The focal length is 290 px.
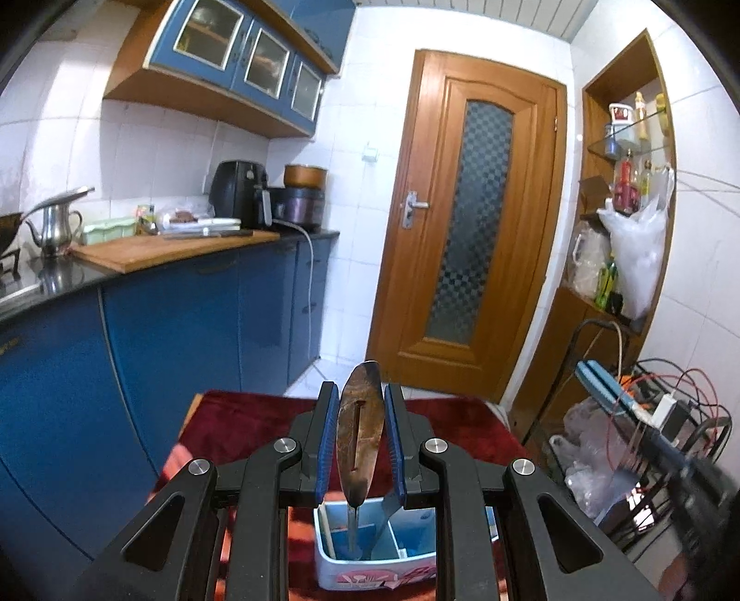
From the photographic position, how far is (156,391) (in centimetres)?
56.1

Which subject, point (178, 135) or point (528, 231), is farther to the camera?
point (528, 231)

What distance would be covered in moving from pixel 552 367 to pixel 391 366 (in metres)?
0.857

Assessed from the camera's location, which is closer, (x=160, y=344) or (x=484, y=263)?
(x=160, y=344)

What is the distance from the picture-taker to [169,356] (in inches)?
23.53

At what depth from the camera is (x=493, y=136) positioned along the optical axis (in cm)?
108.9

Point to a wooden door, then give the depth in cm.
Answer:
[466,231], 127.8 cm

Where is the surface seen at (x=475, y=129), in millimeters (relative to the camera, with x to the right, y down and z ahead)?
(544, -908, 1094)

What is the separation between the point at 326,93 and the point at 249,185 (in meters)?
0.825

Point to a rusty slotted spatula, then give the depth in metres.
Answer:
[360,439], 0.113 metres

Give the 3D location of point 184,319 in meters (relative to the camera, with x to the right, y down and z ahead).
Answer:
(-0.460, 0.008, 0.631)

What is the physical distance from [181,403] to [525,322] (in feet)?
5.113

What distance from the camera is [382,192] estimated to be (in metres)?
1.368

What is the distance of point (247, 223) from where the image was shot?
40.51 inches

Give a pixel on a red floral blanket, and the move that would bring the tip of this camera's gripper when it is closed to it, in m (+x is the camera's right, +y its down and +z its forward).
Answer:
[258,416], offset (-0.167, 0.125, 0.285)

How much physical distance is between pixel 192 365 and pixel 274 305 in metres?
0.458

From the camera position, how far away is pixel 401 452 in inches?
3.07

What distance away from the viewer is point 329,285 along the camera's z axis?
1.603m

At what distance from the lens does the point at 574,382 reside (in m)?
0.692

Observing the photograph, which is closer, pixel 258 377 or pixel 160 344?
pixel 160 344
